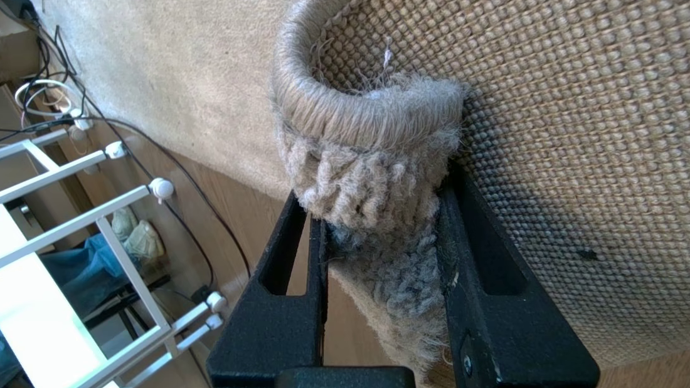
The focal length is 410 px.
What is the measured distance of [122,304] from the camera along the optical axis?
156.6cm

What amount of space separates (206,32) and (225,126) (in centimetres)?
13.5

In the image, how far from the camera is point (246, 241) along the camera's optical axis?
30.99 inches

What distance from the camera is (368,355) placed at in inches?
26.81

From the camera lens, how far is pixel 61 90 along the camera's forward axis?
1227 millimetres

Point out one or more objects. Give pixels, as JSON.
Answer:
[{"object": "white rack", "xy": [37, 241]}]

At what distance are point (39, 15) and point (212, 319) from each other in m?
0.920

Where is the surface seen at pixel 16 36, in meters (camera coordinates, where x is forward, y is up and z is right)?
(1.067, 0.416, -0.867)

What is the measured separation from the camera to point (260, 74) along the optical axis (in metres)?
0.446

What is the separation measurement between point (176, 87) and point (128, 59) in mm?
185

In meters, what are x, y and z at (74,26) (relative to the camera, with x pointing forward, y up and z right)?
(0.848, 0.352, -0.568)

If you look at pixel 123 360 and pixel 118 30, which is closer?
pixel 118 30

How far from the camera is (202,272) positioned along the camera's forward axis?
3.722 feet

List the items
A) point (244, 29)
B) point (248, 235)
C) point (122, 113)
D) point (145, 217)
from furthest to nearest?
point (145, 217) → point (122, 113) → point (248, 235) → point (244, 29)

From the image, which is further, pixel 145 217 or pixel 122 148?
pixel 145 217

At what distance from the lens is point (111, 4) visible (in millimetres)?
636

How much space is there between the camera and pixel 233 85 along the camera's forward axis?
0.495m

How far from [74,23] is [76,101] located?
1.361 feet
